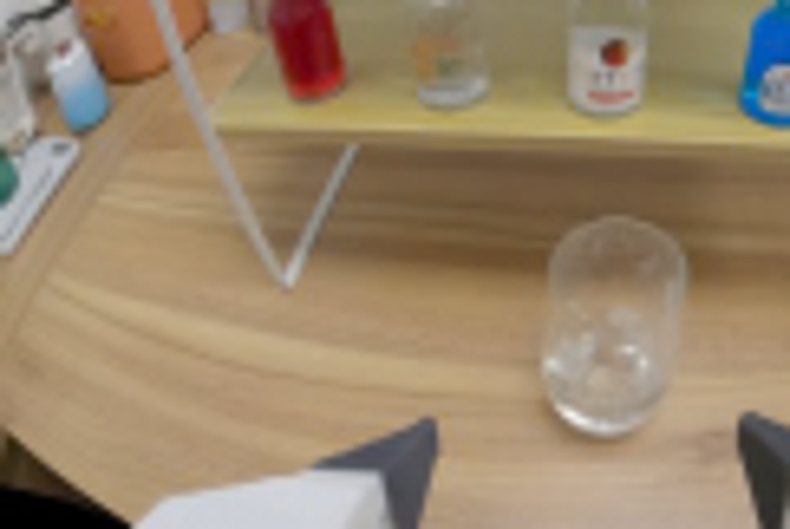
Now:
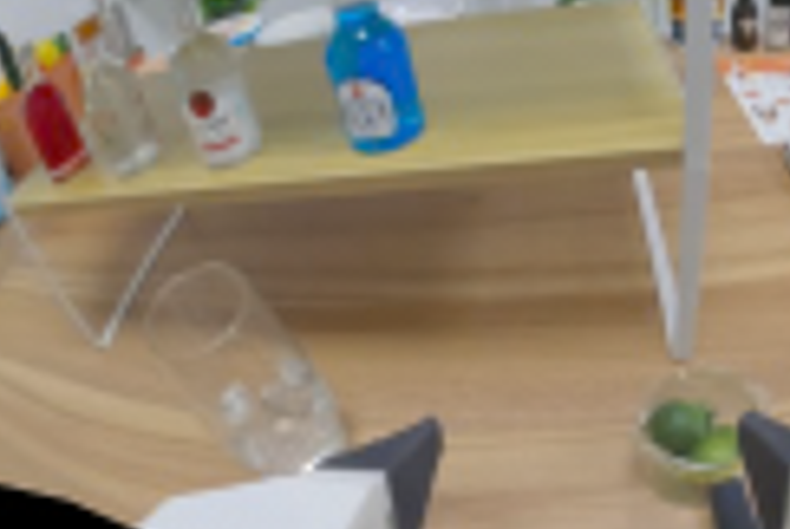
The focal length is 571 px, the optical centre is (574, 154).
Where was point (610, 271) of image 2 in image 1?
out of view
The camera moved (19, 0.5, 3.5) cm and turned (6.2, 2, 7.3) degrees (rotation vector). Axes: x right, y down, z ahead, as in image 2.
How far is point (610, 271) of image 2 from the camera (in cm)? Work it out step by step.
In image 1: out of view, so can't triangulate
Depth ≈ 40.4 cm
